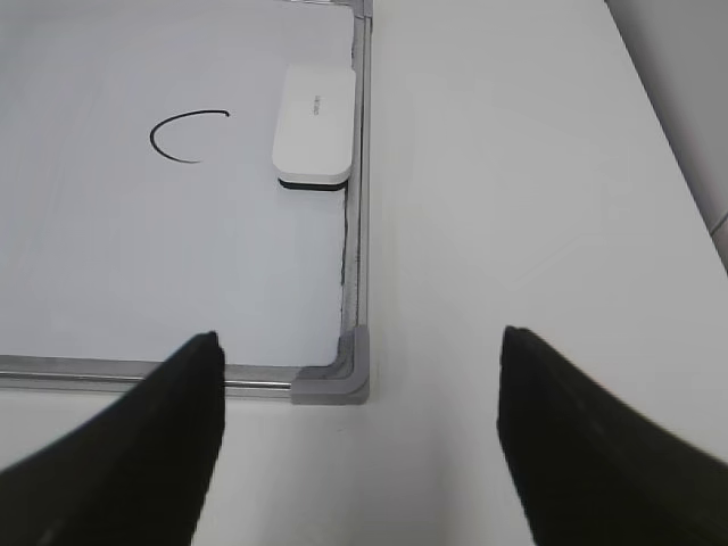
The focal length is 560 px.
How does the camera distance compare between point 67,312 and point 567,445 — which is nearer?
point 567,445

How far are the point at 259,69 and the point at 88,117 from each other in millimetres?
157

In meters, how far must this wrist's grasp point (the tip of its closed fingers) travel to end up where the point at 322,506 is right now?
0.226

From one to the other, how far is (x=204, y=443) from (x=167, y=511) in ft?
0.059

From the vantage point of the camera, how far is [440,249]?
1.394ft

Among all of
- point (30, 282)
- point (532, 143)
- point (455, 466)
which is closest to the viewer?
point (455, 466)

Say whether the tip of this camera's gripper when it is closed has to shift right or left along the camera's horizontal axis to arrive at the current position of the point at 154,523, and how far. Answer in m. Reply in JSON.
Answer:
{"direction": "left", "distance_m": 0.030}

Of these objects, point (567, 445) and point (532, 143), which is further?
point (532, 143)

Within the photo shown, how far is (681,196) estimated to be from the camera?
0.473 metres

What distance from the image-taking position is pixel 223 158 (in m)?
0.461

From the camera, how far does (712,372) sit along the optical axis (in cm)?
37.7

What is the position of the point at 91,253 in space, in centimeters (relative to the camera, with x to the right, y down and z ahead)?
(-19.5, 0.1, 39.8)

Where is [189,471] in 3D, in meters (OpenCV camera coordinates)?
(-0.031, 0.038, 0.097)

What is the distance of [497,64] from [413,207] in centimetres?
21.9

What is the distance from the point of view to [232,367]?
0.351 m

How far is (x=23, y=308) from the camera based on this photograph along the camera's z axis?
368 millimetres

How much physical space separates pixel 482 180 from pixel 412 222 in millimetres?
79

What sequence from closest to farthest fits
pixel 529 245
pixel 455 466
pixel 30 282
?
pixel 455 466
pixel 30 282
pixel 529 245

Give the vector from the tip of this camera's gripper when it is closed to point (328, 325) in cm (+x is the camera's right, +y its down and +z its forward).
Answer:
(-2.5, 2.4, 25.2)

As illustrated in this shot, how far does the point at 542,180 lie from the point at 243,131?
0.258 meters

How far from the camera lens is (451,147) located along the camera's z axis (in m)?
0.492

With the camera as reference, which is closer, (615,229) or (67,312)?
(67,312)

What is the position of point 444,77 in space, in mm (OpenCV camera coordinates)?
(76, -172, 551)

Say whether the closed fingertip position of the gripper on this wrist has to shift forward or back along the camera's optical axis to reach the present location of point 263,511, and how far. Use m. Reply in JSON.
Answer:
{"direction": "forward", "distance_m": 0.188}

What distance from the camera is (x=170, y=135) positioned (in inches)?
18.60

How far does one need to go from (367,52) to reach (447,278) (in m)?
0.274

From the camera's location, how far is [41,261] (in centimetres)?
39.1
